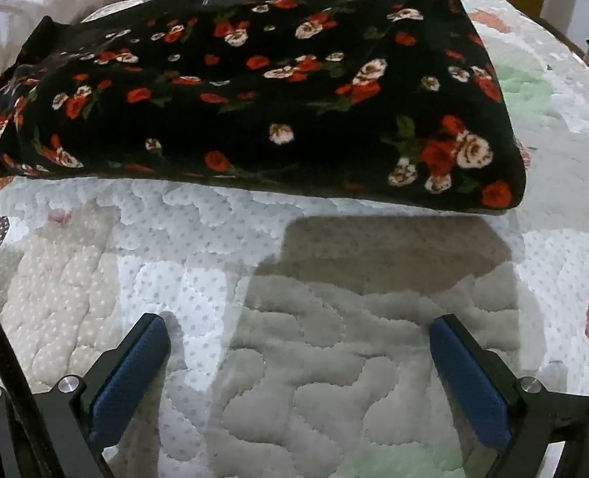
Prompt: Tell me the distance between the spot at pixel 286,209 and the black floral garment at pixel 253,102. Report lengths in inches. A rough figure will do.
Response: approximately 2 inches

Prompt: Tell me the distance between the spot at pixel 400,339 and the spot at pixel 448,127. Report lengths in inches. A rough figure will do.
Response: approximately 3 inches

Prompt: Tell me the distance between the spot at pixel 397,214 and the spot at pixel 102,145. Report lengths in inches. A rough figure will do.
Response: approximately 5 inches

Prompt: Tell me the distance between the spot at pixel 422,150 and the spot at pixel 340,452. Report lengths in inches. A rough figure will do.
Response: approximately 4 inches

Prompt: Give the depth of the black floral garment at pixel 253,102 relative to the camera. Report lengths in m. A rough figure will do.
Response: approximately 0.11 metres

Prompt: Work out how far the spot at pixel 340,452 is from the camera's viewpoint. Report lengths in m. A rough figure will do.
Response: approximately 0.08 metres

